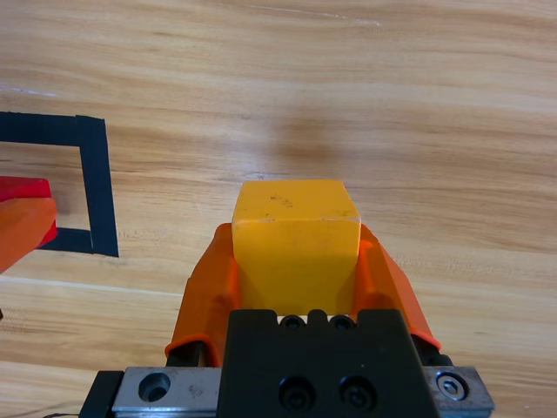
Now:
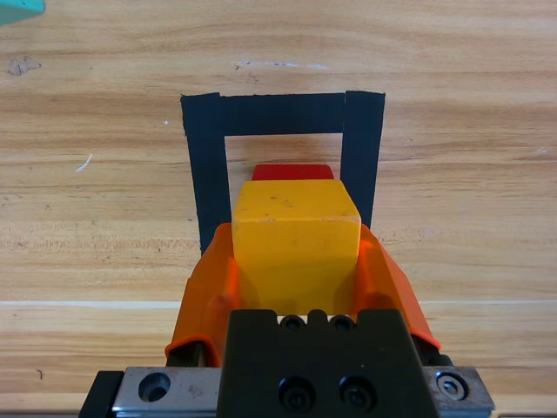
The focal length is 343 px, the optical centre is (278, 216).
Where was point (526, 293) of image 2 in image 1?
hidden
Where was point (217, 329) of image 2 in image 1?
on the gripper
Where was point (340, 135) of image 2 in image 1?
[78, 148]
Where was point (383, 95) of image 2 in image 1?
[103, 120]
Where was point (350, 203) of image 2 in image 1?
on the gripper
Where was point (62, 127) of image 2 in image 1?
out of view
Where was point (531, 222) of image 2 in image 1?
hidden
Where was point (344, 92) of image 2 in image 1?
[74, 116]
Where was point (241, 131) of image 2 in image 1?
[4, 138]
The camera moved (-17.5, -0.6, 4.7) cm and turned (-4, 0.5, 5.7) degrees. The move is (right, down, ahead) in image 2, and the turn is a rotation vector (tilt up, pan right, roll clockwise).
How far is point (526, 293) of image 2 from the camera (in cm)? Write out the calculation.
Same point in image 1: hidden, so can't triangulate
Depth ~ 22.0 cm
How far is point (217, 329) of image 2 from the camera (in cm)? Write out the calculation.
Same point in image 1: it moves with the camera, so can't triangulate
Depth ~ 9.4 cm
